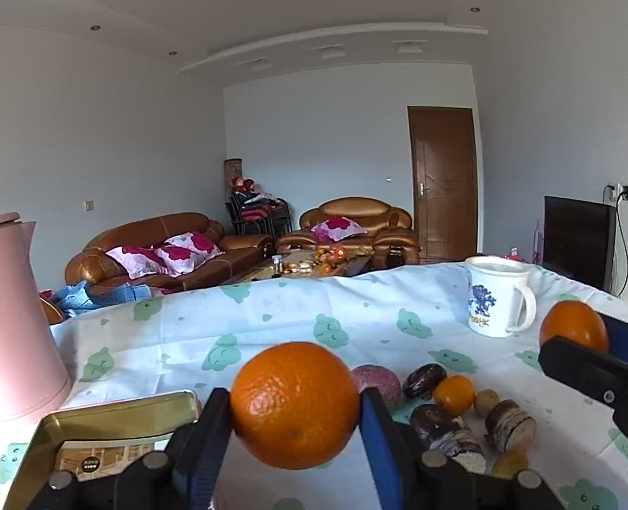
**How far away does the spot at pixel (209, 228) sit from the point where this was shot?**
3.66 m

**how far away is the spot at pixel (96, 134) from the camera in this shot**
2.47 m

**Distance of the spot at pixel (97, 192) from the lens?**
2.52 m

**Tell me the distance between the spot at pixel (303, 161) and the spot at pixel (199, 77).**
1.93 m

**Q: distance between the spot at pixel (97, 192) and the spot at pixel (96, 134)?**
0.57 m

